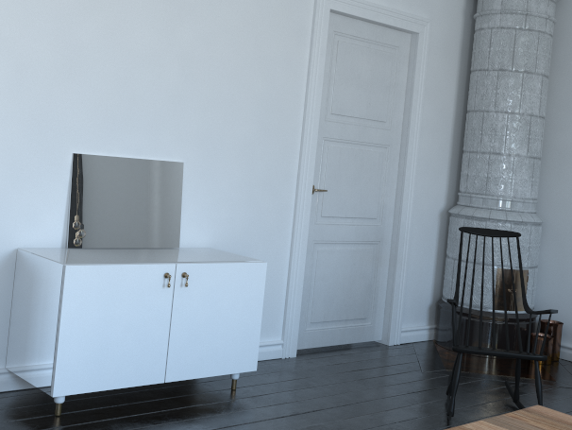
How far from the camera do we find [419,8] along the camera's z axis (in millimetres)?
6123

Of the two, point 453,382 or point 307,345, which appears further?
point 307,345

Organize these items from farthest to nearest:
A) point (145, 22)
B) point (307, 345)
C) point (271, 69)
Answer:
point (307, 345)
point (271, 69)
point (145, 22)

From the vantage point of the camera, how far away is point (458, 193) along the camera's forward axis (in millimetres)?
6456

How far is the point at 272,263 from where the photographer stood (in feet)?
18.0

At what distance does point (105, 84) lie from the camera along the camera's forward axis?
456 cm

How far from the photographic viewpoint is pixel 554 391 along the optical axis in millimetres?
5342

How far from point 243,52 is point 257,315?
63.9 inches

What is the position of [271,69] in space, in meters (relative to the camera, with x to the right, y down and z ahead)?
(-0.09, -0.93, 5.28)

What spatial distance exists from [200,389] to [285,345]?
3.26 ft

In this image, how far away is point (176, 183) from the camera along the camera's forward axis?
4.90 meters

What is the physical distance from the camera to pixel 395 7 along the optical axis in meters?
5.95

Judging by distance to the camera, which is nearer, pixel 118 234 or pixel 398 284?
pixel 118 234

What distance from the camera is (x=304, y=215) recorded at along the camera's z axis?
5569 millimetres

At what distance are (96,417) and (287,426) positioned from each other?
92 cm

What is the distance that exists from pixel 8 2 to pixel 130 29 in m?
0.69

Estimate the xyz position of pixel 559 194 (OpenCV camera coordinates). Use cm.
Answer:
(213, -16, 638)

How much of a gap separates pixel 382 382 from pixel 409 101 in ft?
7.02

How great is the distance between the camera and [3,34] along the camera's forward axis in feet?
13.7

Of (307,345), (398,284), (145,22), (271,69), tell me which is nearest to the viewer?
(145,22)

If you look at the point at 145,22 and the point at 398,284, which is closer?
the point at 145,22

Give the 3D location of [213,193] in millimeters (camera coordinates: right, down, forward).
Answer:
(-438, -136, 5108)

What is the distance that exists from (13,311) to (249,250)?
1.54m
